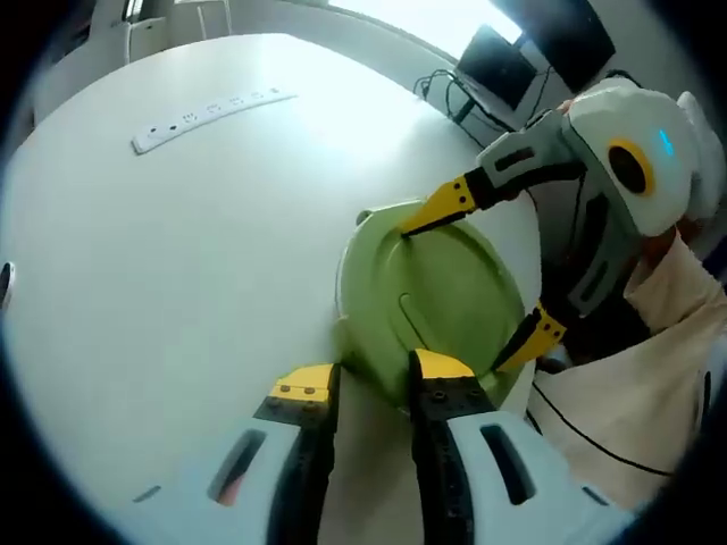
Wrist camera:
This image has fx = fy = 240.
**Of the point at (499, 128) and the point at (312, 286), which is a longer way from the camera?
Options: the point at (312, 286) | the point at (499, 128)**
the point at (499, 128)

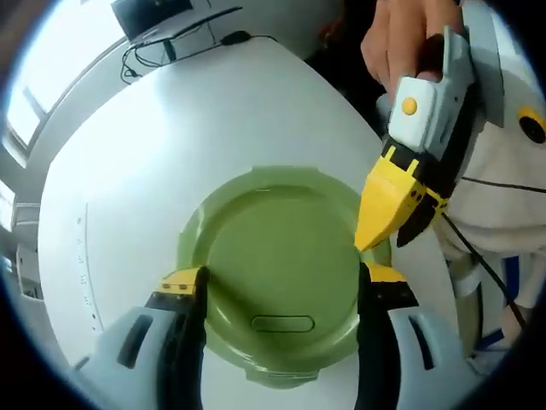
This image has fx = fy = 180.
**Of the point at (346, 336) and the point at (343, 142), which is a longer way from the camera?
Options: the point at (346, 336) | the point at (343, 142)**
the point at (343, 142)

